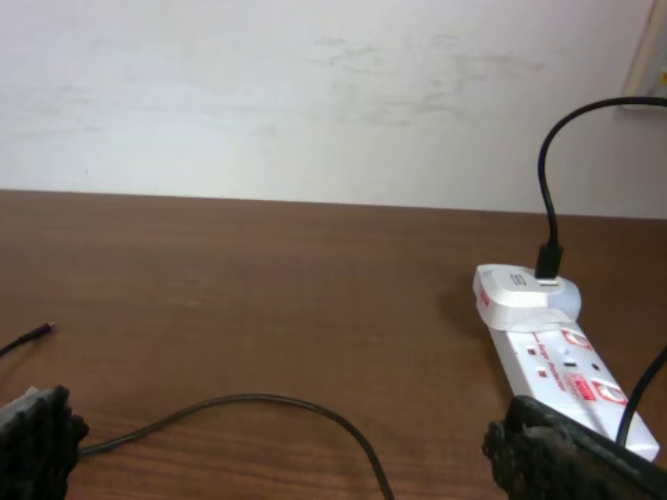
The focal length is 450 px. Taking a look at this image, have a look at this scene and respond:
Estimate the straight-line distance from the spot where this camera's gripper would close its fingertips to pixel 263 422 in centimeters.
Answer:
22.5

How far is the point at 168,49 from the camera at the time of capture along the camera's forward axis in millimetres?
539

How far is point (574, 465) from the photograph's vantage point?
0.244 feet

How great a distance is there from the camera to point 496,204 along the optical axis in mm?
636

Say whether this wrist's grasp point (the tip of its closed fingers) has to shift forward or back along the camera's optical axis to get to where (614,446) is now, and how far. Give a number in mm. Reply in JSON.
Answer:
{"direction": "back", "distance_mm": 22}

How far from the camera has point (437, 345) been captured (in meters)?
0.385

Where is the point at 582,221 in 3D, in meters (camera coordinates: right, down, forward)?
(0.328, -0.038, 0.627)

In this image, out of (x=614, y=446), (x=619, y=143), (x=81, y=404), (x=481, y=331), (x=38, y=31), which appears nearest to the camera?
(x=614, y=446)

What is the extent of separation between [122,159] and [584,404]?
59.4 centimetres

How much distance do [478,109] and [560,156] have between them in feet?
0.414

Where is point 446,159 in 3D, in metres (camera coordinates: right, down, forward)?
(0.146, -0.119, 0.606)

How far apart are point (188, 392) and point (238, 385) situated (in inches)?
1.43

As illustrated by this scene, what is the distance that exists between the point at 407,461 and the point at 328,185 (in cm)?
41.0

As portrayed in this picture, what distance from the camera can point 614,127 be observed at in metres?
0.584

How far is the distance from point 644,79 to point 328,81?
0.361 m

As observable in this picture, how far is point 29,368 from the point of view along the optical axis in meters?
0.325

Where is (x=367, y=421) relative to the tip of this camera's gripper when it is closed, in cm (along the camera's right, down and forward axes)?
(3.2, 8.2, 21.5)

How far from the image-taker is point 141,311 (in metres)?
0.397

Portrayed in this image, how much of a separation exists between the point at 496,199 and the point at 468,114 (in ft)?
0.411

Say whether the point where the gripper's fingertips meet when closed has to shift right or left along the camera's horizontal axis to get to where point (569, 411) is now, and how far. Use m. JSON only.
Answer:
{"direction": "right", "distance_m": 0.157}

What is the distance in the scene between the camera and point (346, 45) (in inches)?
21.22

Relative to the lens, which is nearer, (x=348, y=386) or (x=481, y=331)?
(x=348, y=386)

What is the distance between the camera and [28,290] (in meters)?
0.413

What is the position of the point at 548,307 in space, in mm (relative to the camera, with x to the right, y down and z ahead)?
(162, 44, 359)

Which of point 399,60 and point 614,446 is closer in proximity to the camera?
point 614,446

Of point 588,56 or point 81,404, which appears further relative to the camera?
point 588,56

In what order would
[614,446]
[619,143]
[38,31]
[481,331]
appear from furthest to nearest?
[619,143] → [38,31] → [481,331] → [614,446]
